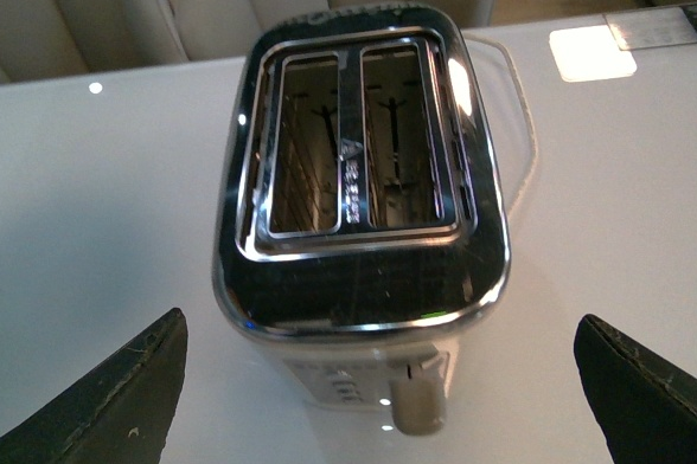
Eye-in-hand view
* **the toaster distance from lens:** 229mm
